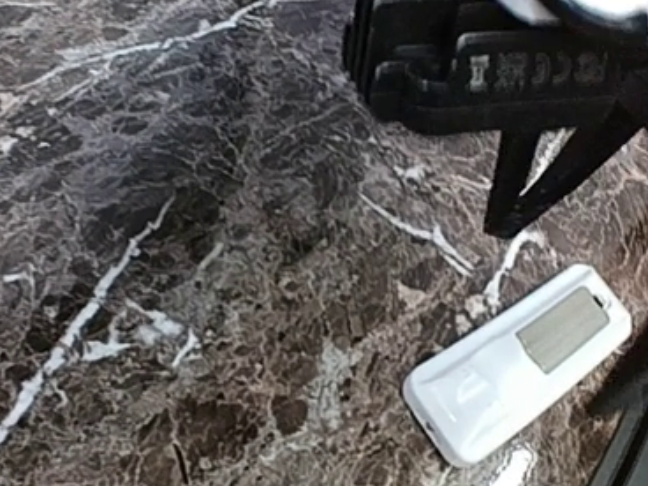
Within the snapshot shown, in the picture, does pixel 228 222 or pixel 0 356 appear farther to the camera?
pixel 228 222

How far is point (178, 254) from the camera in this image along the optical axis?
0.274m

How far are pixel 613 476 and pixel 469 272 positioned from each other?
128 mm

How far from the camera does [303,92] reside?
13.94 inches

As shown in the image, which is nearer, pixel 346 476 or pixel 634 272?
pixel 346 476

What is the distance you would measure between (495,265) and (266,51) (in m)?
0.191

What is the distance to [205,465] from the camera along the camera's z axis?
0.224 metres

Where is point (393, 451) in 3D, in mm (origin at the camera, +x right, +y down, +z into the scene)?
(30, 88, 244)

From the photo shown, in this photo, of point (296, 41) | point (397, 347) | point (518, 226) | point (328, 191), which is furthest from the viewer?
point (296, 41)

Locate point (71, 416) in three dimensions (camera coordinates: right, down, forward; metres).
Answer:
(-0.100, 0.071, 0.221)

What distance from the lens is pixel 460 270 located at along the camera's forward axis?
0.998ft

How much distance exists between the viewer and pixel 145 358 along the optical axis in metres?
0.243

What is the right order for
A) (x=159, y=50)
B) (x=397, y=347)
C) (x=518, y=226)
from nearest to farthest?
(x=518, y=226) < (x=397, y=347) < (x=159, y=50)

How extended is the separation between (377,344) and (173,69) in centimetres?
20.1

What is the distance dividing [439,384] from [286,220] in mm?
110

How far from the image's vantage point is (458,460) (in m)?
0.236

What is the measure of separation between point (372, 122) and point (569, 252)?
138 mm

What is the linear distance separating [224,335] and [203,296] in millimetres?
21

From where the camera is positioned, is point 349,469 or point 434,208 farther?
point 434,208

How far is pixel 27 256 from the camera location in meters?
0.255

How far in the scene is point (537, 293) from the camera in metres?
0.287

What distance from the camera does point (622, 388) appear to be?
0.503 ft

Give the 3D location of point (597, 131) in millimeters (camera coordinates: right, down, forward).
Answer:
(97, -38, 197)
